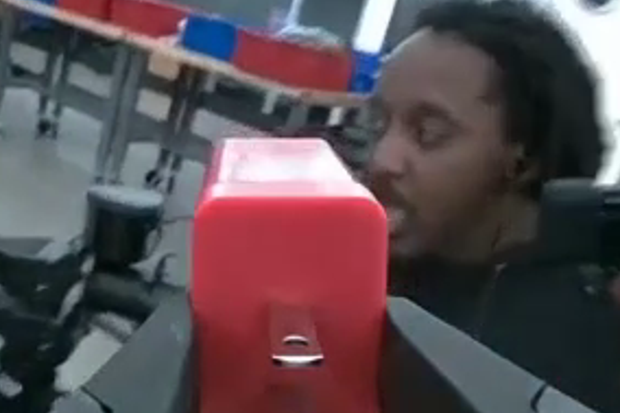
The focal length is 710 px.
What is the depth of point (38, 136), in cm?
475.5
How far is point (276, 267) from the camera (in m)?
0.10
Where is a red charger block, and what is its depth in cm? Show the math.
Location: (287, 293)
Opposite edges: (192, 310), (384, 316)
Apparent size = sqrt((384 - 192)^2 + (316 - 310)^2) = 192 px
Actual size ≈ 2.6 cm
Depth = focal length * actual size / apparent size = 710 * 2.6 / 192 = 9.6 cm
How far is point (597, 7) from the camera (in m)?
3.88
